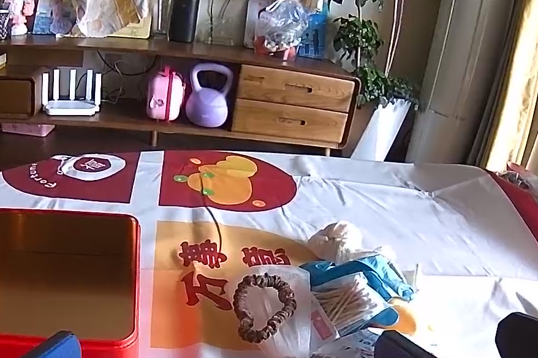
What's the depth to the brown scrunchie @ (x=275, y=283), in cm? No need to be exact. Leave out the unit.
44
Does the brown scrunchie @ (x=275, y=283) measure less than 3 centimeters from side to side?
No.
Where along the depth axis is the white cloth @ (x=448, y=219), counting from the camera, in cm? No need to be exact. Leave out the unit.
72
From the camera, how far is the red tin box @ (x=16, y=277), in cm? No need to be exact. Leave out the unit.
44
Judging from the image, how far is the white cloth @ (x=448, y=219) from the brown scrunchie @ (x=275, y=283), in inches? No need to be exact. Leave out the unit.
17
